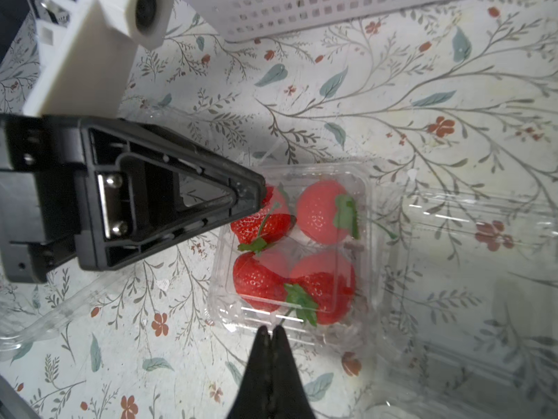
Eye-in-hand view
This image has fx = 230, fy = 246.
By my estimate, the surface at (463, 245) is 152 mm from the camera.
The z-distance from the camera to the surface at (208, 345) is 183 mm.
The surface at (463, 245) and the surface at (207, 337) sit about 190 mm from each other.
